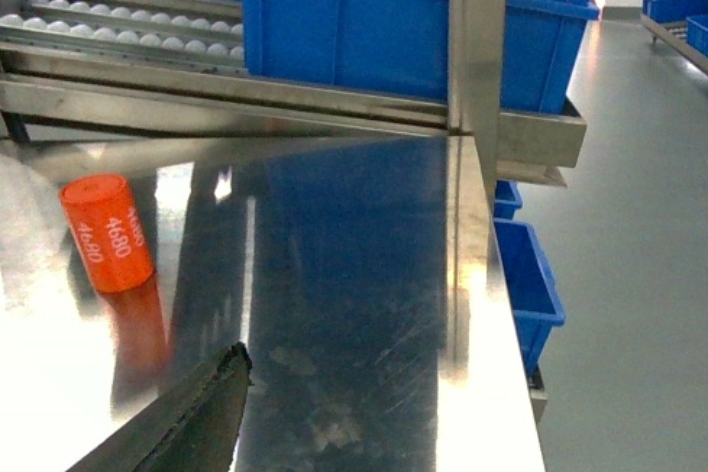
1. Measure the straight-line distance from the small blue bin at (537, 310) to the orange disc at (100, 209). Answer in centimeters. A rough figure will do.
89 cm
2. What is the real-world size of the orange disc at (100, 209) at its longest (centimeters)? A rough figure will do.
9 cm
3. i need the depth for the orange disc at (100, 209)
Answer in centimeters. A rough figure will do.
43 cm
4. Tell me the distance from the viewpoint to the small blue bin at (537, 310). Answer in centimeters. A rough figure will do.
116 cm
